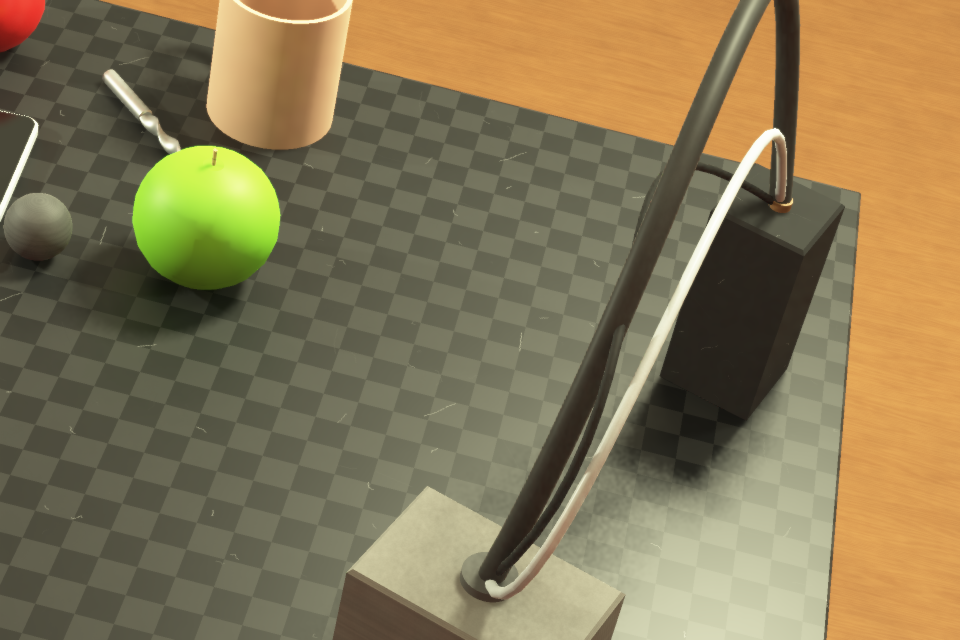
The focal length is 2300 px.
In the real scene, the ball at x=38, y=226 and the spot at x=712, y=369 are separated by 0.39 meters, point to point.
Measured from the camera, the closer of the ball at x=38, y=226 and the spot at x=442, y=509 is the spot at x=442, y=509.
The spot at x=294, y=28 sits 1.36 meters from the camera.
A string stretched from the spot at x=3, y=125 to the spot at x=294, y=28 would measure 0.19 meters.
The spot at x=3, y=125 is at a depth of 1.38 meters.
The spot at x=712, y=369 appears at a camera distance of 1.30 meters.
The estimated depth of the spot at x=318, y=25 from the camera is 1.37 meters.
